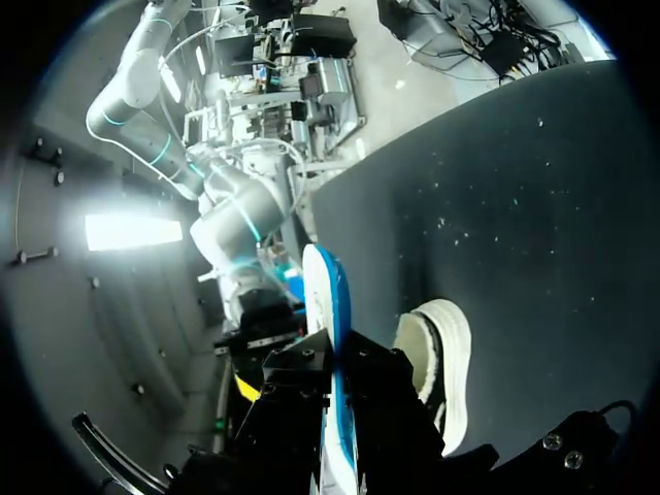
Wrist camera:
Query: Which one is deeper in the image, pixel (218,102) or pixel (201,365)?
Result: pixel (201,365)
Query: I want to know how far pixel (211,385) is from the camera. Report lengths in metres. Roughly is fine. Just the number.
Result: 3.2
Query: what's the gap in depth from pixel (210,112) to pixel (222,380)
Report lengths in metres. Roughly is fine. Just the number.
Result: 2.2
